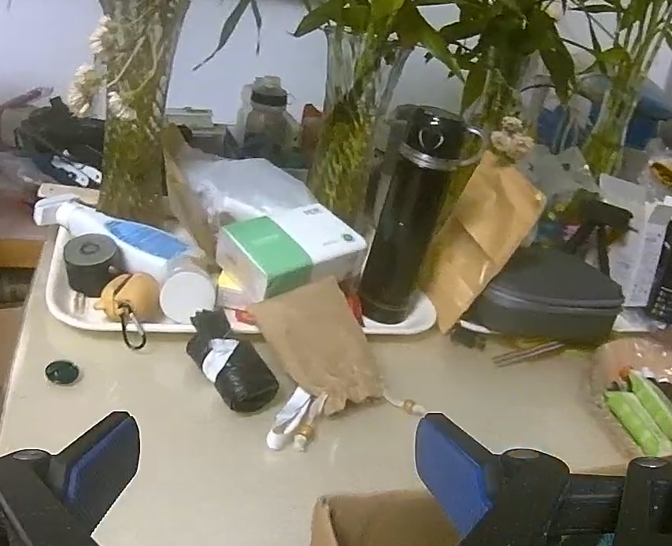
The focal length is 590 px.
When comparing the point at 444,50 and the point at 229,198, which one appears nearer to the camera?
the point at 444,50

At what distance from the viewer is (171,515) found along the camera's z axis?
1.225 ft

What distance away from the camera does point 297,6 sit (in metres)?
1.086

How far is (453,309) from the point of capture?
2.163ft

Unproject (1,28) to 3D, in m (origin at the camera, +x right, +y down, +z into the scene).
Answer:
(-0.645, -0.491, 0.938)

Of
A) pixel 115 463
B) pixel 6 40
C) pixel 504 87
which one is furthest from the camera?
pixel 6 40

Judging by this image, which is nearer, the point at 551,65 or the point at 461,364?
the point at 461,364

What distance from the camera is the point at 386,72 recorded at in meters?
0.636

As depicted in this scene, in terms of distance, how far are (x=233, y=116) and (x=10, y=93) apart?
46.5 centimetres

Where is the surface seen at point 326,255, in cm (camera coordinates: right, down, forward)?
(-1.0, -1.8, 58.1)

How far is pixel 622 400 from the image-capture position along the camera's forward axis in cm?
56.2

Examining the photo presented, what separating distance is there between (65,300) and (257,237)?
0.674 ft

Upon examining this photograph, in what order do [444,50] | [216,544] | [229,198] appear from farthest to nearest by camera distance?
[229,198], [444,50], [216,544]

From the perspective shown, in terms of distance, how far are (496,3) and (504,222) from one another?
0.294 m

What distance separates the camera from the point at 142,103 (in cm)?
60.6

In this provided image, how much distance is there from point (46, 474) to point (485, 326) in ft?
1.981

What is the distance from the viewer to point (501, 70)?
740mm

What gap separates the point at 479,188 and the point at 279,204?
243mm

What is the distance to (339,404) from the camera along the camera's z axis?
19.66 inches

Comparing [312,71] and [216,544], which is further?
[312,71]

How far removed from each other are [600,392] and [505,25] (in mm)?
457

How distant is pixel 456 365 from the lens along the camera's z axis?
24.42 inches

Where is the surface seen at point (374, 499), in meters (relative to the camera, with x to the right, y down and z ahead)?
(0.017, 0.092, 0.226)
